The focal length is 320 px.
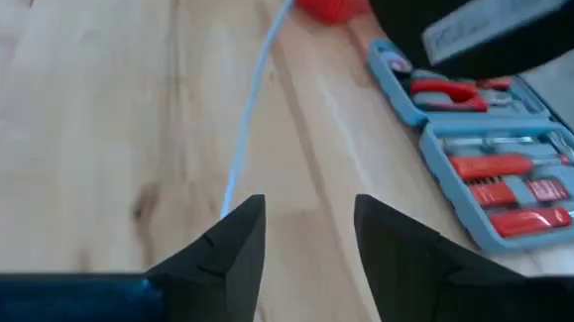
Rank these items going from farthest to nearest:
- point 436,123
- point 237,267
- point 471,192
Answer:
point 436,123, point 471,192, point 237,267

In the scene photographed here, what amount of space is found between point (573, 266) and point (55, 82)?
0.440m

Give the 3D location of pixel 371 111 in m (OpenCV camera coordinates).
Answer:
(0.083, -0.049, 0.320)

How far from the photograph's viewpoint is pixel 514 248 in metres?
0.237

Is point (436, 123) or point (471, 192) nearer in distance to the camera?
point (471, 192)

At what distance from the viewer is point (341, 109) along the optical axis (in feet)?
1.017

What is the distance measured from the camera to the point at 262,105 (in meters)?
0.284

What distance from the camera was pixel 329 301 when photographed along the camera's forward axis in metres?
0.199

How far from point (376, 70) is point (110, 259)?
0.300m

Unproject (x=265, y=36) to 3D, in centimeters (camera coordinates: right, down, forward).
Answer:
(-2.4, -13.6, 34.9)

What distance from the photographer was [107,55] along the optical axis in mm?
269

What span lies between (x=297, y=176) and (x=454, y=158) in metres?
0.142

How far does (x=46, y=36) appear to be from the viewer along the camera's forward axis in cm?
26.4

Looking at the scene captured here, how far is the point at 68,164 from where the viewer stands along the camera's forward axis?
204 millimetres

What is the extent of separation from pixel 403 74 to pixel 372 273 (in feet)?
0.981

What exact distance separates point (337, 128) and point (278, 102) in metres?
0.058

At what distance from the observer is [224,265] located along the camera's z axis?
0.061 metres

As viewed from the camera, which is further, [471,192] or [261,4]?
[261,4]

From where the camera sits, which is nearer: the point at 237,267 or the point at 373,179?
the point at 237,267

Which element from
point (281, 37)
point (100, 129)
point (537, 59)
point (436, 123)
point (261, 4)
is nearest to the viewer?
point (537, 59)

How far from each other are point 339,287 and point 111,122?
0.196 meters

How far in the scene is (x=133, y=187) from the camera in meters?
0.207

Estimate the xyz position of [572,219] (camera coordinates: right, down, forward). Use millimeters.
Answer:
(236, 48, 270)
